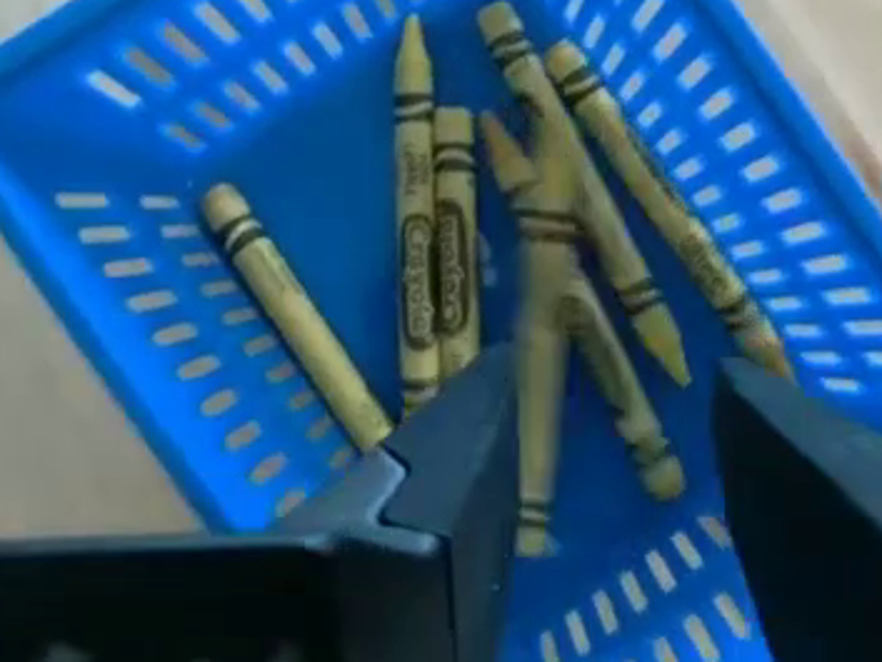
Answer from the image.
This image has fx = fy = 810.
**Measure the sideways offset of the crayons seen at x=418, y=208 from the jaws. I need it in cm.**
4.0 cm left.

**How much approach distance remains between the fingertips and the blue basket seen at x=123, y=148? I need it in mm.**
52 mm.

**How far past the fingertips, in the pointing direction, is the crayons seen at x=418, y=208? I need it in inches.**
2.8 in.

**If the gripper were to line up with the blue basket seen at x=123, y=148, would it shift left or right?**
Left.

